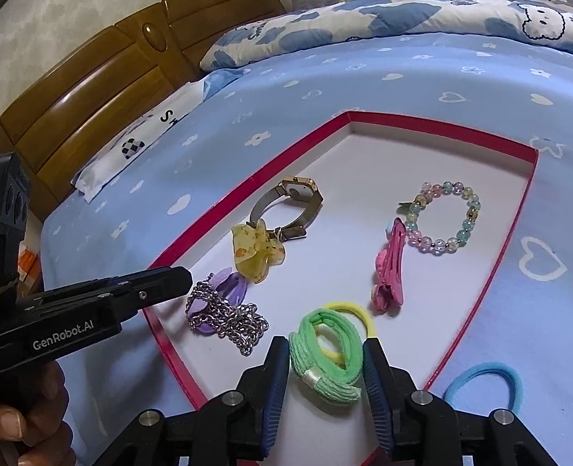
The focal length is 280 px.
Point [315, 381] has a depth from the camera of 111 millimetres.
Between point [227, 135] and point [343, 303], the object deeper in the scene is point [227, 135].
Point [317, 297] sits 171 millimetres from the camera.
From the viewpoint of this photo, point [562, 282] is 106 millimetres away.
